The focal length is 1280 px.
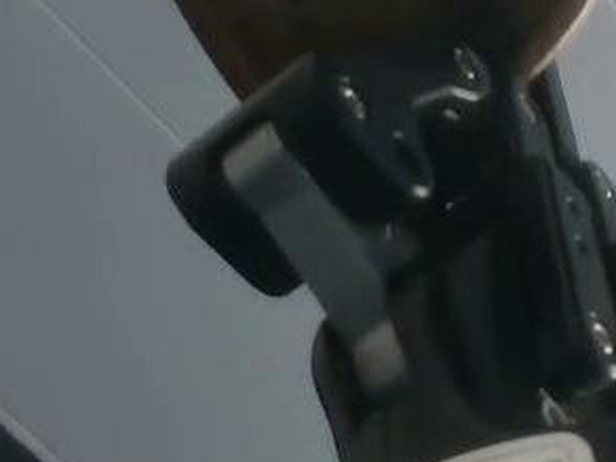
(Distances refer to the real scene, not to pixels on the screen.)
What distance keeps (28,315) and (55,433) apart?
0.078 meters

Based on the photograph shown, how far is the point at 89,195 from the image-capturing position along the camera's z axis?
0.663 metres

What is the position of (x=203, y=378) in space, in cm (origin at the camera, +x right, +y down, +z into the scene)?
(-5.7, 8.1, 70.4)

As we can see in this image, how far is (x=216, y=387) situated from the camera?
0.706m

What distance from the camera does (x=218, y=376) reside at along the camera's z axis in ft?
2.306

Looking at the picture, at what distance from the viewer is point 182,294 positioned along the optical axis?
26.87 inches

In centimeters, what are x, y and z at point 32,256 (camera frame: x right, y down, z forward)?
(-14.6, 1.3, 68.1)

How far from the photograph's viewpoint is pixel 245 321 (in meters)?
0.686

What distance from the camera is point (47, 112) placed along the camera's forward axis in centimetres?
64.4

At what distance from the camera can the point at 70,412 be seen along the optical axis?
0.725m

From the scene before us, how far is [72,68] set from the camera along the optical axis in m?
0.633

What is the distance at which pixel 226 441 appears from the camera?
0.722 m

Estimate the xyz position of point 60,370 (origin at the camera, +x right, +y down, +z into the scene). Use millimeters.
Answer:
(-138, 77, 714)
